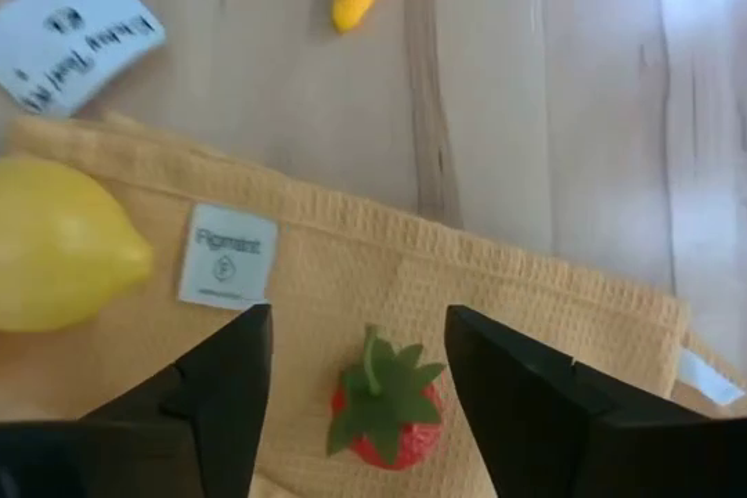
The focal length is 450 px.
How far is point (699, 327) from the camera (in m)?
0.18
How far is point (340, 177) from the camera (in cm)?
15.5
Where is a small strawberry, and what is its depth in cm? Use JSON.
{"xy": [386, 414], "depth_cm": 13.4}
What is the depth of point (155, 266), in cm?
13.6
